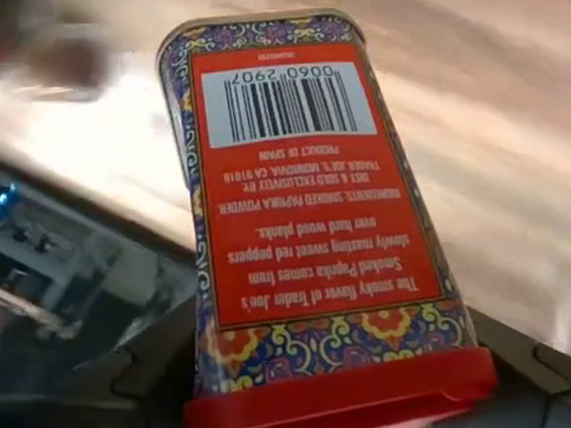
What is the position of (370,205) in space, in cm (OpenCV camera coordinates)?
(1.4, -0.1, 7.6)

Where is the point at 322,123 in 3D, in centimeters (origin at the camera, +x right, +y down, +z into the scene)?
(0.7, -1.7, 8.3)

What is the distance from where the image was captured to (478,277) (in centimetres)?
28.4

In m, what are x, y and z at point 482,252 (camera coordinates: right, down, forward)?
(0.115, 0.023, 0.261)

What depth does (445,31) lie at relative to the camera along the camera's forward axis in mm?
160

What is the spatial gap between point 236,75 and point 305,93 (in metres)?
0.014

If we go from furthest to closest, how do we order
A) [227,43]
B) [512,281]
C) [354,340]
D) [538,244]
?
[512,281]
[538,244]
[227,43]
[354,340]

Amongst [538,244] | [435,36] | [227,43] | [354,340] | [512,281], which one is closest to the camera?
[354,340]

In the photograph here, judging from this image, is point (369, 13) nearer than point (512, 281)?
Yes

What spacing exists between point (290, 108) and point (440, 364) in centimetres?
5.1

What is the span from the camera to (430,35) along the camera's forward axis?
16.4cm

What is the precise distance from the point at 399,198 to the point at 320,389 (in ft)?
0.114

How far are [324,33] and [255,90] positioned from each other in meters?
0.023

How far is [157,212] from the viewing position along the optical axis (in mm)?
436

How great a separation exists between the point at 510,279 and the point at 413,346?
0.779 ft

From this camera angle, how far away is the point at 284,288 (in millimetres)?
67

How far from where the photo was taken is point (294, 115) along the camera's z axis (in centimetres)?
8.4

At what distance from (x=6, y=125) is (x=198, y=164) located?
1.375ft

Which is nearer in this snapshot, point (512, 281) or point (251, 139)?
point (251, 139)

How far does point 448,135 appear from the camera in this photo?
0.199 meters

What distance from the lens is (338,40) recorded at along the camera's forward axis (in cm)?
9.6

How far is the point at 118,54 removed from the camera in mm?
251

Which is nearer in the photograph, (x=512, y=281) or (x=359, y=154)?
(x=359, y=154)
